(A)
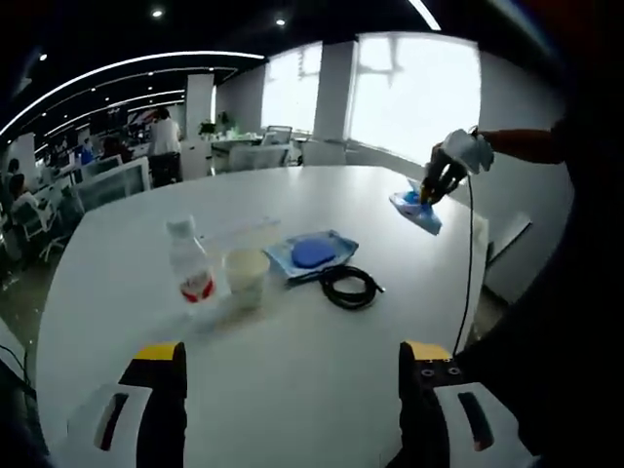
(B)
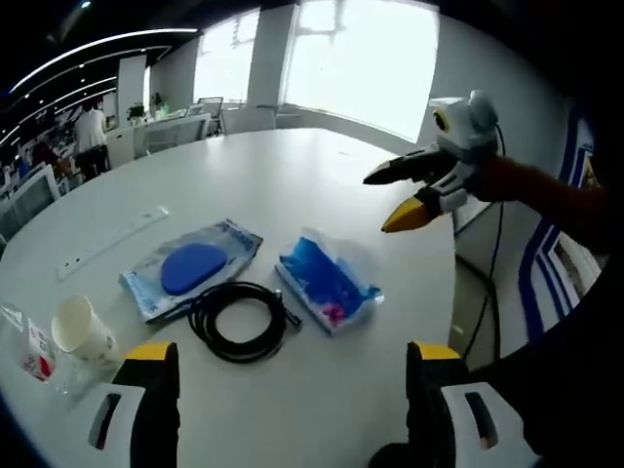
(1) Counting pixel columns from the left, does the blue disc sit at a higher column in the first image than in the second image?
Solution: Yes.
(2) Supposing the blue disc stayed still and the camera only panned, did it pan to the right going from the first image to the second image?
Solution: Yes.
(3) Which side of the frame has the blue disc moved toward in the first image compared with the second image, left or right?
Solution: Right.
